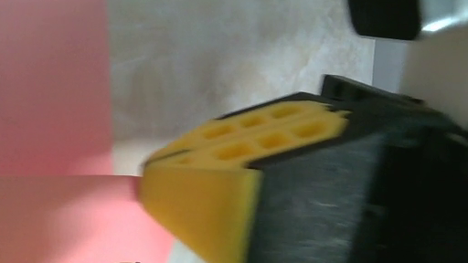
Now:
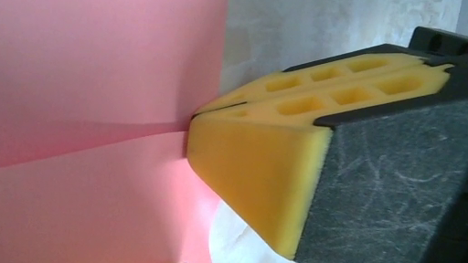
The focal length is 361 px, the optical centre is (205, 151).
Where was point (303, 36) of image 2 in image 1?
[195, 37]
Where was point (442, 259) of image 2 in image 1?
moved
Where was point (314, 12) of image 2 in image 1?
[204, 16]
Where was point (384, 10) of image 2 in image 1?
[284, 12]
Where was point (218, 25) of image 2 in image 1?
[101, 29]
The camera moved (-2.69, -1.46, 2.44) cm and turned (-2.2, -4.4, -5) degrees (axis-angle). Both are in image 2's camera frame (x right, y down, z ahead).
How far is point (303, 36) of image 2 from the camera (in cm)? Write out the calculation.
Match in image 1: (195, 37)
Lens distortion: small
With the camera's turn undone = (195, 37) rotated by (2.2, 4.4, 5) degrees = (234, 22)
Disparity in x = 234 - 303 = -69 px
Pixels from centre = 234 - 205 = 29 px
Depth = (focal length · move right - pixels from centre · move ahead) / disparity = (361 · (-2.69) - 29 · 2.44) / (-69) = (-971.09 - 70.76) / (-69) = -1041.85 / (-69) = 15.1 cm
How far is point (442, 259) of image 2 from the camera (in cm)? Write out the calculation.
Match in image 1: it moved, so can't triangulate
Depth by eye ≈ 9.2 cm
